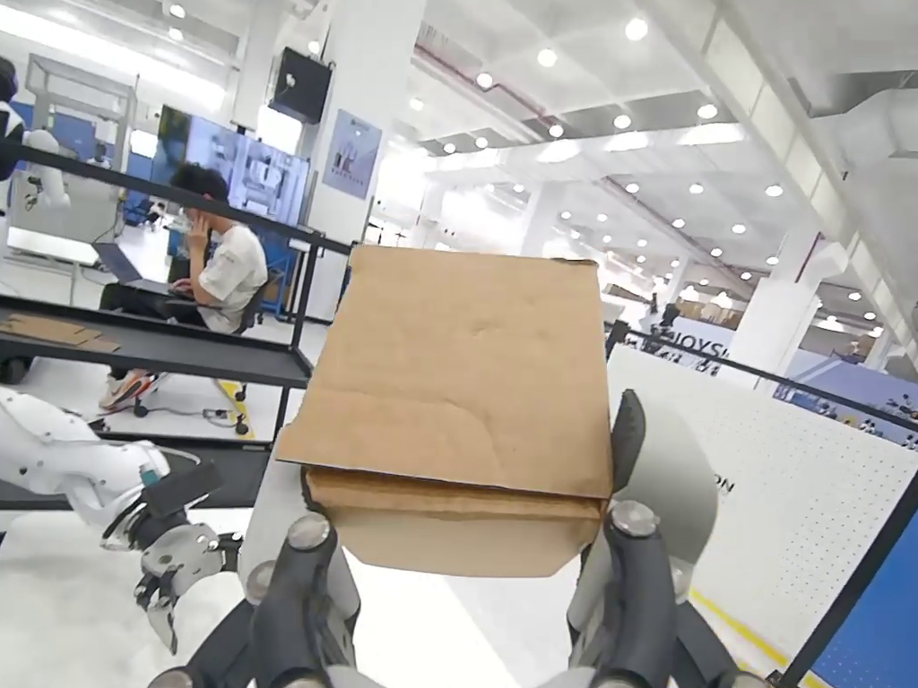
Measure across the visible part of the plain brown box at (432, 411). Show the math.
Physical span ≈ 7.3 cm
Opposite edges: (303, 401), (609, 425)
Span in the image = √((609 − 303)² + (425 − 401)²) = 307 px
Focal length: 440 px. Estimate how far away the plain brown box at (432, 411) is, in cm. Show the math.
Depth = focal length × physical span / span in the image = 440 × 7.3 / 307 = 10.5 cm
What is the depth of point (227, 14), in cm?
420.4
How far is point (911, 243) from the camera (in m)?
4.407
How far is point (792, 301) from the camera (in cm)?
446.9
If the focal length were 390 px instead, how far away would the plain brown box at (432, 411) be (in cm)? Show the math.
Depth = focal length × physical span / span in the image = 390 × 7.3 / 307 = 9.3 cm
